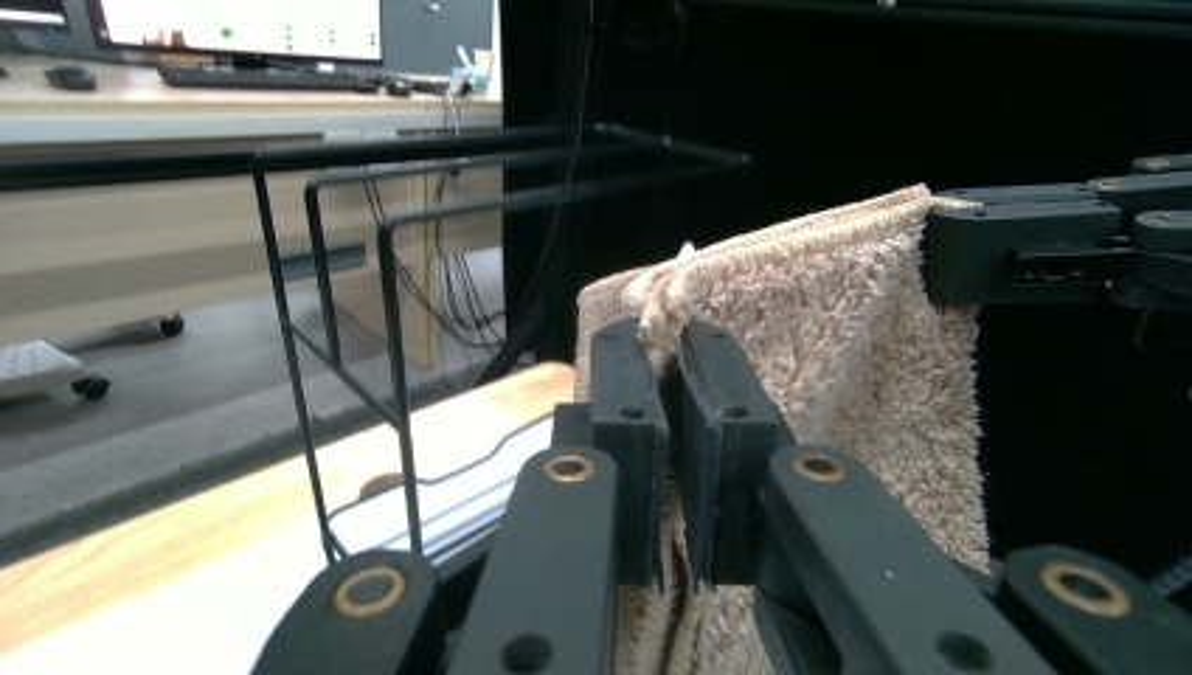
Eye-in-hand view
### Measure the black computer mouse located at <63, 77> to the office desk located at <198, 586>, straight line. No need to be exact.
approx. 115 cm

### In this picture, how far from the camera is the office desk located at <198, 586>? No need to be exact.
approx. 36 cm

